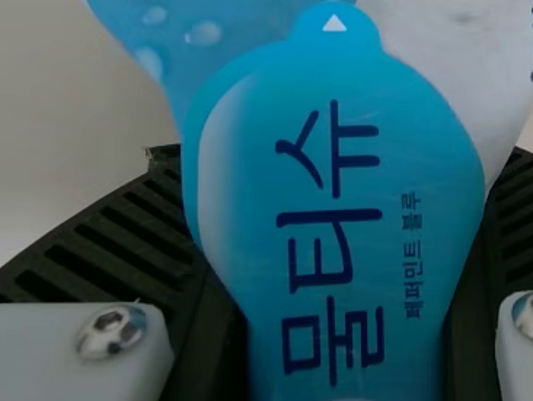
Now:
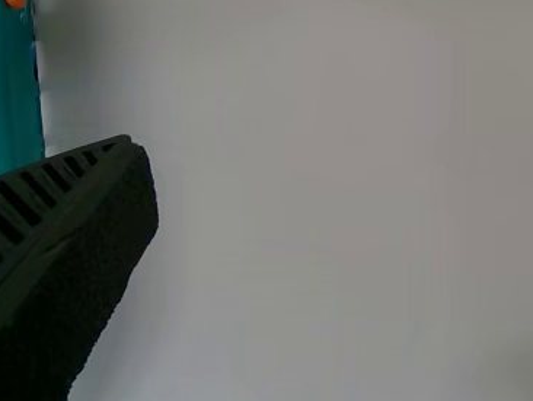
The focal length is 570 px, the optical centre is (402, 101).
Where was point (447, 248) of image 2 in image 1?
out of view
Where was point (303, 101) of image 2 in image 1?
out of view
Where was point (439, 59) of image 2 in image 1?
out of view
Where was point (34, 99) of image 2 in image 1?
out of view
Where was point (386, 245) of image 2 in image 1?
out of view
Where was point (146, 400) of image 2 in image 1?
out of view
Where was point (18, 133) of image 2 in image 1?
out of view
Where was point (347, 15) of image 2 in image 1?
out of view
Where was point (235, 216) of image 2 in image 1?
out of view
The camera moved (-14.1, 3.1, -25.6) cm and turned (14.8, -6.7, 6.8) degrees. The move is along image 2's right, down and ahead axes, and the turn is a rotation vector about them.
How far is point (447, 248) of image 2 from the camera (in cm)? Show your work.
Match in image 1: out of view, so can't triangulate
Estimated depth: about 35.6 cm
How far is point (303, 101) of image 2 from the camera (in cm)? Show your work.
Match in image 1: out of view, so can't triangulate
Estimated depth: about 36.3 cm
